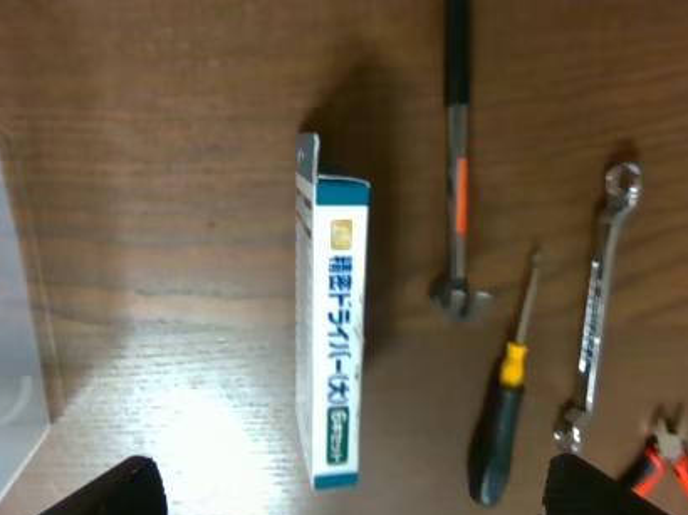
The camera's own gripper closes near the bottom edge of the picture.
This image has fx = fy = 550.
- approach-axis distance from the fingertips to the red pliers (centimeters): 18.7
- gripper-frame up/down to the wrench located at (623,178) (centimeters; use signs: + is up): 1.1
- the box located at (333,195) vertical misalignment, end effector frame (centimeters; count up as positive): 2.2
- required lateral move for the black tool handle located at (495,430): right
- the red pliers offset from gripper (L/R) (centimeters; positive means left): -19.2
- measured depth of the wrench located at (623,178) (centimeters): 28.3
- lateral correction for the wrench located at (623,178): right
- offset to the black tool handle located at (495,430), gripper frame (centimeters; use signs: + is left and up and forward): [-8.4, -12.2, 17.6]
